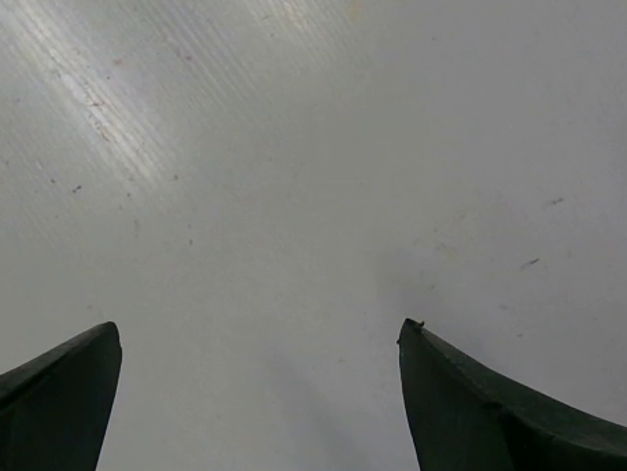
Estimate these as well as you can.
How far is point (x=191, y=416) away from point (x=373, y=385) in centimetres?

11.9 centimeters

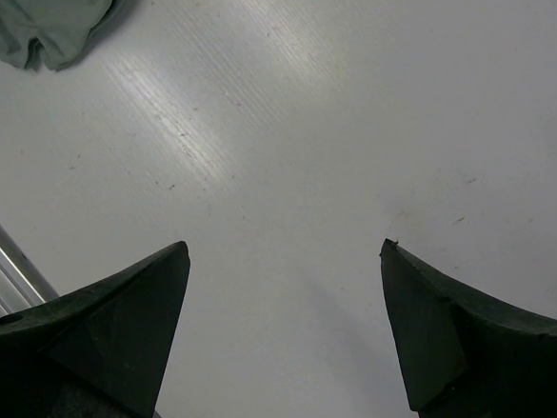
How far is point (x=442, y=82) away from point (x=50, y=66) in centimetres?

36.8 centimeters

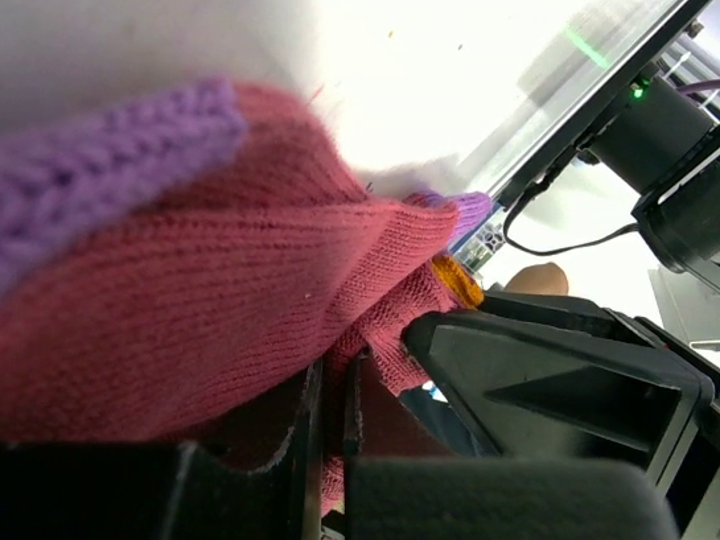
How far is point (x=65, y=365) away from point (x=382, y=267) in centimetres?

8.0 centimeters

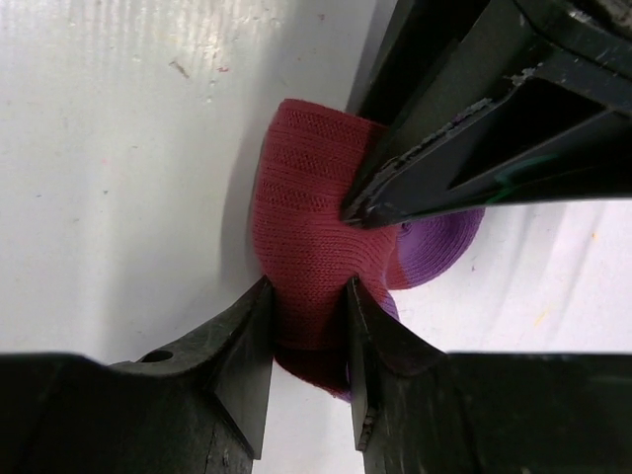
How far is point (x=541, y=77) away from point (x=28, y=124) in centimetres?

13.7 centimeters

